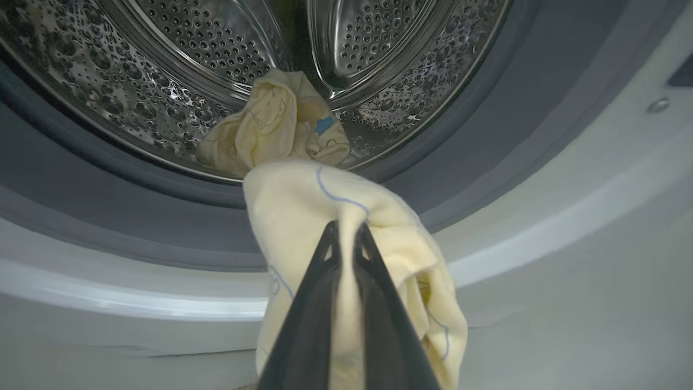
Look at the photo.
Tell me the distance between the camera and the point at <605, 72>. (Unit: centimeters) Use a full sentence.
The distance from the camera to the point at <605, 72> comes out to 9.5 cm.
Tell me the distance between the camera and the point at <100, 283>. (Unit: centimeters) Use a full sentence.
The distance from the camera to the point at <100, 283> comes out to 20.9 cm.
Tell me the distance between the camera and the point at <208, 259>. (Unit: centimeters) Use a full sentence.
The distance from the camera to the point at <208, 259> comes out to 19.7 cm.
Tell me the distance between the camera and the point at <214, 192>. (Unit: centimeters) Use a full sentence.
The distance from the camera to the point at <214, 192> comes out to 23.3 cm.
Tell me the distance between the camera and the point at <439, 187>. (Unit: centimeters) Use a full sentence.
The distance from the camera to the point at <439, 187> comes out to 17.9 cm.
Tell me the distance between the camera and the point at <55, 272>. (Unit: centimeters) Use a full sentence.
The distance from the camera to the point at <55, 272> comes out to 18.9 cm.
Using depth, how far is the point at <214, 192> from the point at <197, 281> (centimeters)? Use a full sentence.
The actual distance between the point at <214, 192> and the point at <197, 281> is close to 7.9 cm.
